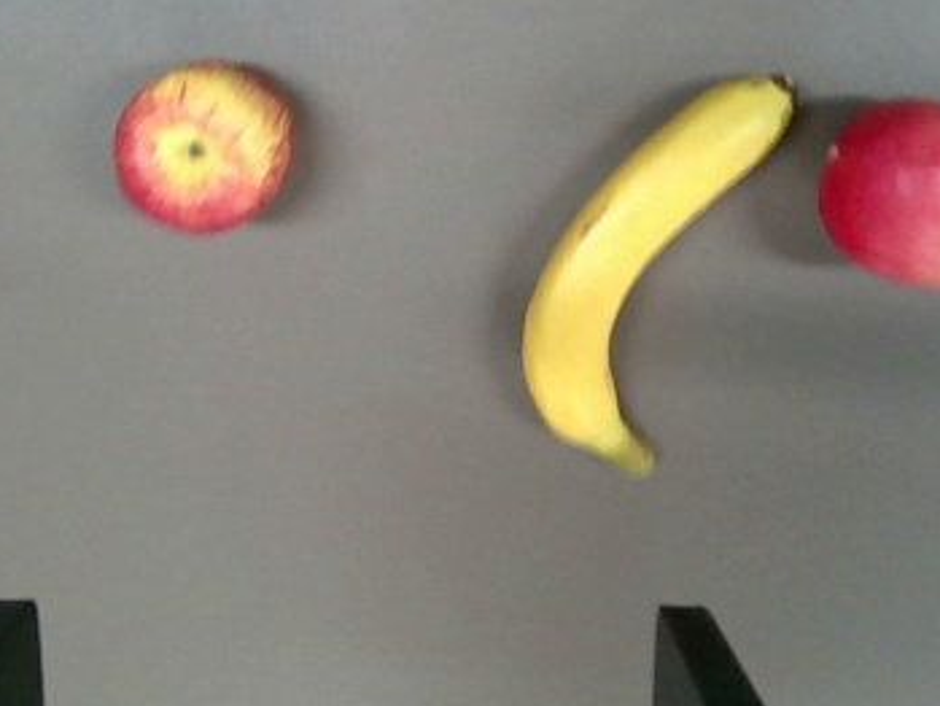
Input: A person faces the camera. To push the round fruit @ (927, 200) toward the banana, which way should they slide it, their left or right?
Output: right
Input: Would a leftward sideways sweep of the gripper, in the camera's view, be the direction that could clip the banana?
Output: no
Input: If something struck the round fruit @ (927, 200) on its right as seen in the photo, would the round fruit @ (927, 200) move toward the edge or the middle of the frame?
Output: the middle
